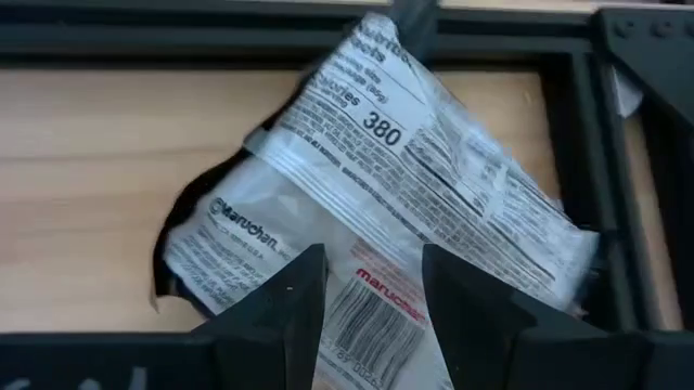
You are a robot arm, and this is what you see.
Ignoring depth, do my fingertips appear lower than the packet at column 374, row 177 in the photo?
yes
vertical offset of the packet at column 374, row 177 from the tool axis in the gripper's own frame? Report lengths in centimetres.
up by 2.1 cm
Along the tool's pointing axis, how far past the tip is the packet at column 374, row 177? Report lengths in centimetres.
1.7 cm
